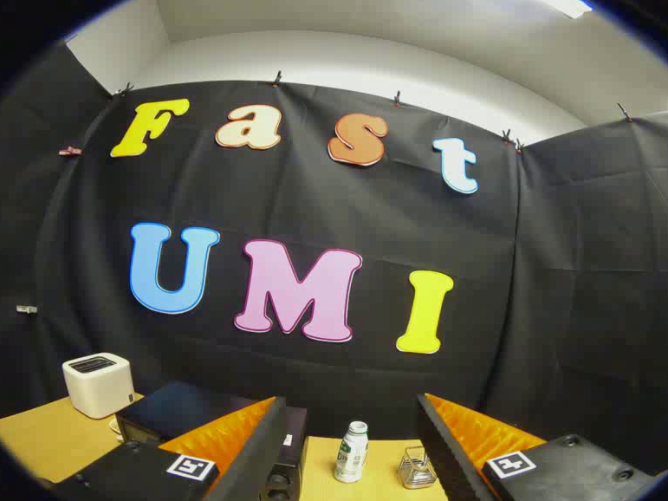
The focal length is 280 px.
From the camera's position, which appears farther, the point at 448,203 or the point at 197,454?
the point at 448,203

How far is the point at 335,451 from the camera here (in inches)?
21.90

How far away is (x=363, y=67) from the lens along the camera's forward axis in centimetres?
99.9

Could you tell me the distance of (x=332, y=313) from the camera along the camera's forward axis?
807 millimetres

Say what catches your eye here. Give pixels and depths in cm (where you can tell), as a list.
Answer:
- white pop-up toaster [97,385]
- little wire rack [416,468]
- dark toaster oven [188,416]: 37.3 cm
- small white bottle [352,452]: 41.2 cm

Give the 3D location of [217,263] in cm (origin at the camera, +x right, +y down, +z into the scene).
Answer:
(-34.6, 3.8, 79.6)

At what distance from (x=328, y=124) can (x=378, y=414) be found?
1.115 m

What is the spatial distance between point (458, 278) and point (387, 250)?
0.860 ft

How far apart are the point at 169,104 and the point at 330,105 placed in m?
0.656

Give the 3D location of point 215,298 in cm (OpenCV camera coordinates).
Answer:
(-35.5, 15.5, 78.1)

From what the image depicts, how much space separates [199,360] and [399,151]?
3.285 ft

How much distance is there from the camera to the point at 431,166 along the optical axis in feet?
2.922

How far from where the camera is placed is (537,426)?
1.853ft

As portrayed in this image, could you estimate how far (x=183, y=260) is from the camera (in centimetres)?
78.7

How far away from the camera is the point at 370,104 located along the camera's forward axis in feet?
2.980

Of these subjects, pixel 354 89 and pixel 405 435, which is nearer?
pixel 405 435

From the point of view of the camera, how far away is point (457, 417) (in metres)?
0.095

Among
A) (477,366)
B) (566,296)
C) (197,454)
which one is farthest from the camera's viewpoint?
(477,366)
